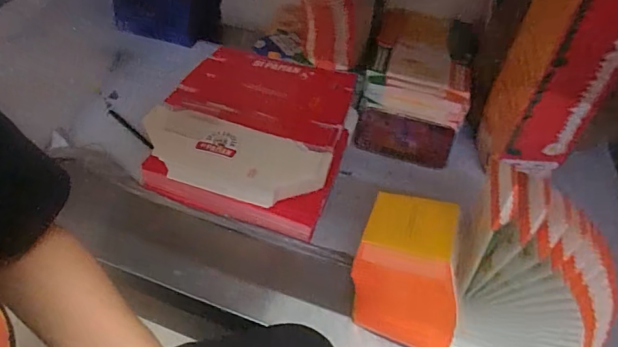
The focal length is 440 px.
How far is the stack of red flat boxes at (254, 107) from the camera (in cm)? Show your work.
Opposite edges: (164, 101), (343, 156)
Real size across the line of sight ≈ 33.2 cm
Size in pixels = sqrt((343 - 164)^2 + (156 - 101)^2) = 187 px
Depth = focal length * real size / size in pixels = 440 * 33.2 / 187 = 78.1 cm
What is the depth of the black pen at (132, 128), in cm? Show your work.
Opposite edges: (107, 108), (153, 148)
Real size across the line of sight ≈ 11.5 cm
Size in pixels = sqrt((153 - 107)^2 + (148 - 108)^2) = 61 px
Depth = focal length * real size / size in pixels = 440 * 11.5 / 61 = 83.0 cm
